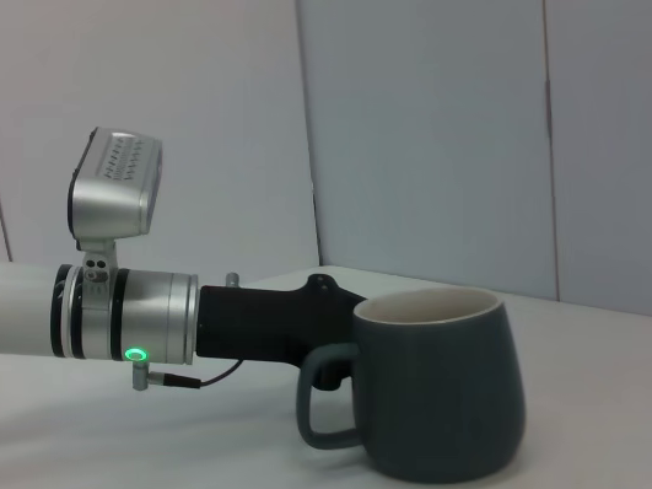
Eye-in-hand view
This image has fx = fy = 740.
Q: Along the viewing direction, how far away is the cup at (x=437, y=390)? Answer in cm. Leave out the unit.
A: 38.7
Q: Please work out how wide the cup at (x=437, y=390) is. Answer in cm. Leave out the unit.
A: 12.3
